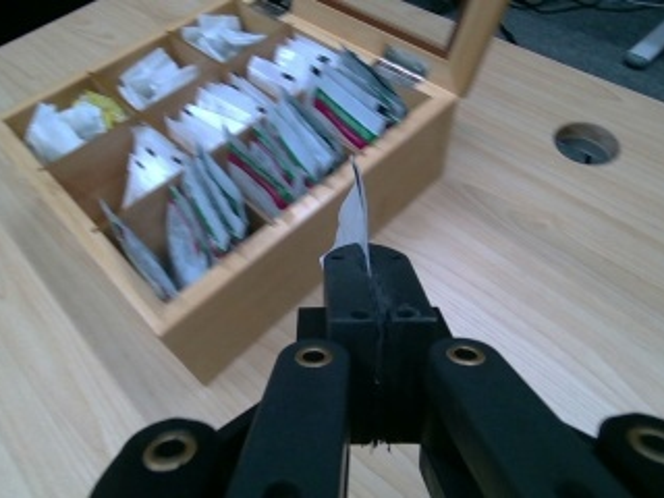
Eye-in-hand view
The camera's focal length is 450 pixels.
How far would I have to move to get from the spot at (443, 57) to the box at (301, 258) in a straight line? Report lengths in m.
about 0.156 m
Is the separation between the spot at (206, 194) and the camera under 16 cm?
no
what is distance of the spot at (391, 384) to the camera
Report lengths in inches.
about 3.2 in
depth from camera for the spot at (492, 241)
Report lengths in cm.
about 31.4 cm
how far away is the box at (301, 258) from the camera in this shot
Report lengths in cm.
about 26.3 cm
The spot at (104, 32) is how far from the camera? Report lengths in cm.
about 49.8 cm
